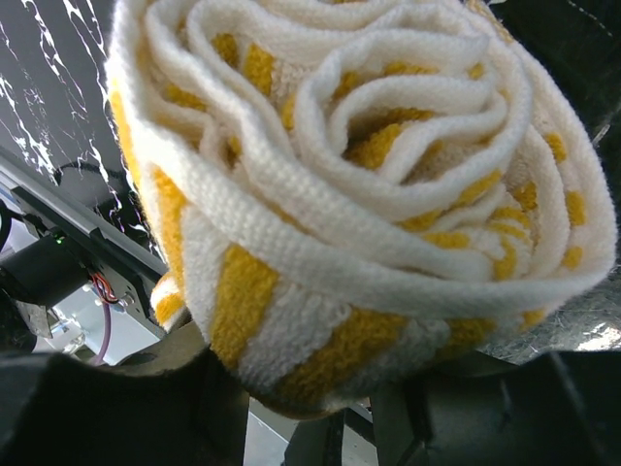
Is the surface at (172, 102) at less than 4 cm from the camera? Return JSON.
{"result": false}
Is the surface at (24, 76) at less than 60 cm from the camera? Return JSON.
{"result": true}
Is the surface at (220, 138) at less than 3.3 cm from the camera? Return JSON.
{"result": false}
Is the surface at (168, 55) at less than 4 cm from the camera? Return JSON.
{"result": false}
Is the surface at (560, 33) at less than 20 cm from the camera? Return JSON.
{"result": true}
